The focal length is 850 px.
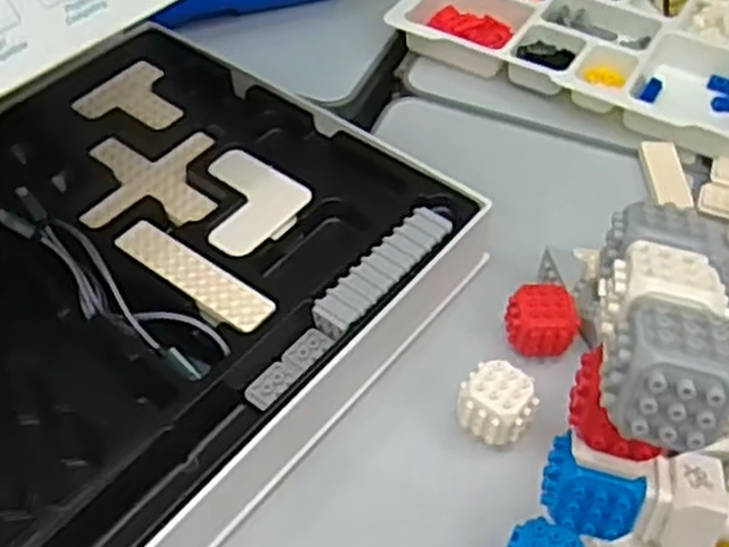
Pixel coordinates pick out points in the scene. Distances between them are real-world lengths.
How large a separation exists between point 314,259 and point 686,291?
0.24 meters

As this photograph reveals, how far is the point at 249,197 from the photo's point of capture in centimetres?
50.5

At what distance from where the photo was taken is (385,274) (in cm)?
46.7

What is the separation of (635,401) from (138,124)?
395mm

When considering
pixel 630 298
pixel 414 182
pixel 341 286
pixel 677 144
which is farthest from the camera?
pixel 677 144

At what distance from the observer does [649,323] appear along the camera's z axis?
248 mm

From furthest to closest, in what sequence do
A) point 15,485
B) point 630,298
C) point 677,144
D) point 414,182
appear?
point 677,144, point 414,182, point 15,485, point 630,298

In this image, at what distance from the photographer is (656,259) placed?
28.3 centimetres

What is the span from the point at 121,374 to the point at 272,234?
0.376ft

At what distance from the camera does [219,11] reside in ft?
2.30

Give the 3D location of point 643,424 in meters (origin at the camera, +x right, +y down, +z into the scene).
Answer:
(0.080, 0.043, 0.244)

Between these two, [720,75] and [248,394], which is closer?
[248,394]

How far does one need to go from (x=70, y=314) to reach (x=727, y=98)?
50.3 centimetres

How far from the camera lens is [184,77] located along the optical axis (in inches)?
22.75

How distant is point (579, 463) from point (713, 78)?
0.46 meters

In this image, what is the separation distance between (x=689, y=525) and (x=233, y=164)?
33.1 centimetres

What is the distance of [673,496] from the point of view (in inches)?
12.31

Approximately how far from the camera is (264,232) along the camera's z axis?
19.15 inches

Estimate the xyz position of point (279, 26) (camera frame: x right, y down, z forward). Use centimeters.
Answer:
(-7.0, -20.4, 70.2)

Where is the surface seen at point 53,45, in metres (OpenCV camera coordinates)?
(-0.120, -0.088, 0.325)

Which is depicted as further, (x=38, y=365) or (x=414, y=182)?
(x=414, y=182)

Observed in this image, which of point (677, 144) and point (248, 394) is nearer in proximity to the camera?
point (248, 394)

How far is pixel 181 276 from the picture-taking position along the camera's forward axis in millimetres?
468
